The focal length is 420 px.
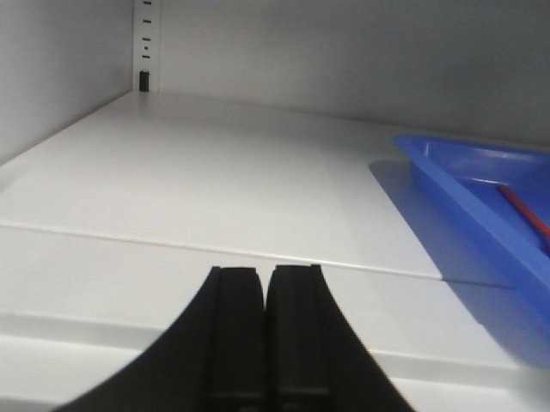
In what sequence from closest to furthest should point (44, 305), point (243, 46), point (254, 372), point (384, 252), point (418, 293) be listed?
point (254, 372) < point (44, 305) < point (418, 293) < point (384, 252) < point (243, 46)

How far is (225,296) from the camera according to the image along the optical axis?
0.099 m

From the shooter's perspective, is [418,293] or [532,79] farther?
[532,79]

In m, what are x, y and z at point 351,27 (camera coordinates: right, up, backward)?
(0.103, 0.189, -0.502)

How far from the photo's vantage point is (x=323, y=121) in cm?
50.3

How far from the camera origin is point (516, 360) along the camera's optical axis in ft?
0.531

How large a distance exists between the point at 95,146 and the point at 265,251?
6.82 inches

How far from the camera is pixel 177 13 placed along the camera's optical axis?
0.495 m

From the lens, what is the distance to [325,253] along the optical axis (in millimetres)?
217

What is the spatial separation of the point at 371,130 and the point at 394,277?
12.35 inches

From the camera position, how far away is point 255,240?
220mm

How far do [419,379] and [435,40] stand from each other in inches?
17.89

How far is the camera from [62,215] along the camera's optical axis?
215 mm

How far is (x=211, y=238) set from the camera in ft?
0.711

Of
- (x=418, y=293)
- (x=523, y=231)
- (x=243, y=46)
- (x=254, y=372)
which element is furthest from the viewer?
(x=243, y=46)

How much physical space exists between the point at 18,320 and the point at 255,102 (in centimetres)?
42.1

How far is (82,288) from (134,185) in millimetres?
104

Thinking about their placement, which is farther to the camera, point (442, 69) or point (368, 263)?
point (442, 69)

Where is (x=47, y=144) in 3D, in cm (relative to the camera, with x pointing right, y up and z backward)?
(-15.3, 3.0, -30.2)

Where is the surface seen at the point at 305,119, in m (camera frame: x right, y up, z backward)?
(0.048, 0.080, -0.500)

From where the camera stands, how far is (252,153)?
1.160 ft

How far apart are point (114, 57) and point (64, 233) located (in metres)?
0.300

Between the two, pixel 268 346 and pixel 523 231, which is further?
pixel 523 231
